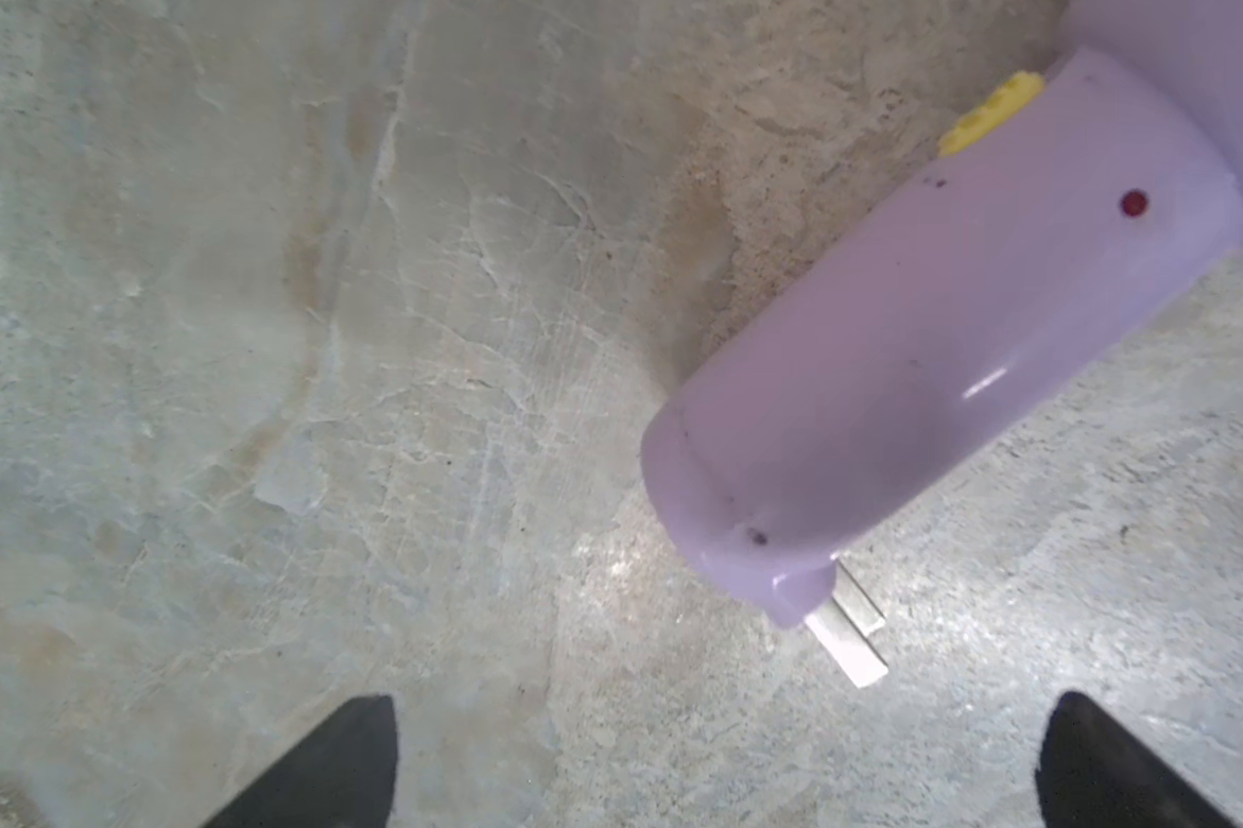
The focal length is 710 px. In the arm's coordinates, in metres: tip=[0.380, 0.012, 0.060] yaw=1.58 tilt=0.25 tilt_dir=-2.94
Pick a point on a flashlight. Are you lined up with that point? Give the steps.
Flashlight: at (996, 331)
Where the gripper would land: (731, 525)
Error right in the picture ≈ 0.036 m
Error up in the picture ≈ 0.047 m
Picture right, in the arm's axes = (cos(yaw), sin(yaw)) = (cos(1.58), sin(1.58)) = (-0.009, 1.000)
Picture up, in the arm's axes = (-sin(yaw), cos(yaw)) = (-1.000, -0.009)
Move = error right * picture right + error up * picture up = 0.036 * (-0.009, 1.000) + 0.047 * (-1.000, -0.009) = (-0.047, 0.036) m
Goal = tip + move = (0.380, 0.012) + (-0.047, 0.036) = (0.333, 0.048) m
Distance to move = sqrt((-0.047)^2 + 0.036^2) = 0.059 m
Lined up (within 0.02 m)? 0.059 >= 0.02, so no
